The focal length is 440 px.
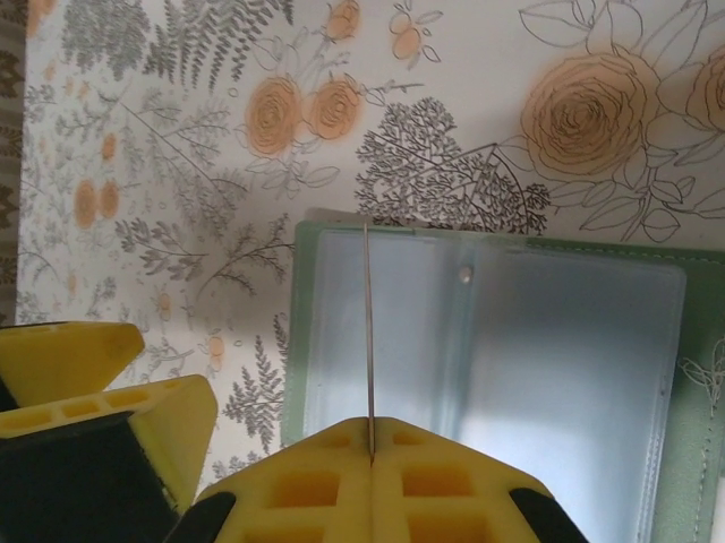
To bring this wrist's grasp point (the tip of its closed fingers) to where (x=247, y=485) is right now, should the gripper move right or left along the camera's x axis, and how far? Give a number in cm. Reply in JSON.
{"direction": "left", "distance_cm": 1.9}

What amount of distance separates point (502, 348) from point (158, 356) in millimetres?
227

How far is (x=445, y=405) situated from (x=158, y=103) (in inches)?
10.22

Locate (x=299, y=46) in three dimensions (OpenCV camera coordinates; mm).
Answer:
(-32, -109, 213)

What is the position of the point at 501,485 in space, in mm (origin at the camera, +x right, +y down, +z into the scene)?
(20, 31, 64)

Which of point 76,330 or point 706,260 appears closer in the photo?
point 706,260

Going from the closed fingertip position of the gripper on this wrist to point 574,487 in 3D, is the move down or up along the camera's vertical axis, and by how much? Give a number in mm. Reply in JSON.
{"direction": "down", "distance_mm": 35}

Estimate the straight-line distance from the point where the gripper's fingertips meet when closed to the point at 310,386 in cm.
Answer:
12.0

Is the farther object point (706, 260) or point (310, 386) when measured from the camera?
point (310, 386)

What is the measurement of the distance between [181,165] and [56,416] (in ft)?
0.627

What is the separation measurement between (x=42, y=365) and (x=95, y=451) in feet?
0.396

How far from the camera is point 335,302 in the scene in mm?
200

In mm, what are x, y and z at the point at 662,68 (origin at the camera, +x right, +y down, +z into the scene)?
(87, -60, 129)

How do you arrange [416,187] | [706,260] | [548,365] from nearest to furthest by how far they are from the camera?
[706,260], [548,365], [416,187]

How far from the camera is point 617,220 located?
5.33 inches

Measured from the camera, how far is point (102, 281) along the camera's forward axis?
0.331 metres

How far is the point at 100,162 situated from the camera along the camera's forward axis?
0.334m

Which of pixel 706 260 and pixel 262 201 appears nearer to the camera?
pixel 706 260

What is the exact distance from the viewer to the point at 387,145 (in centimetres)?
18.4

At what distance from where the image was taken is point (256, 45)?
23.1 centimetres

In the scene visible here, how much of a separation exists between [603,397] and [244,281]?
6.88 inches

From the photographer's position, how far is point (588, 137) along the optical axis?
0.140 meters

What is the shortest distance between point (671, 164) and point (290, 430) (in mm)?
190

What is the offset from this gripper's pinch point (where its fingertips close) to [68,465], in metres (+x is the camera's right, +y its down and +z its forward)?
(-0.071, 0.010, 0.009)

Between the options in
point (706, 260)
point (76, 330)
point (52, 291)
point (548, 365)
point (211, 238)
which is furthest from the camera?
point (52, 291)

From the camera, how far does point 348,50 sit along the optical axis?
19.6 cm

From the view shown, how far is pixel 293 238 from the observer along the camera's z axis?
0.707 ft
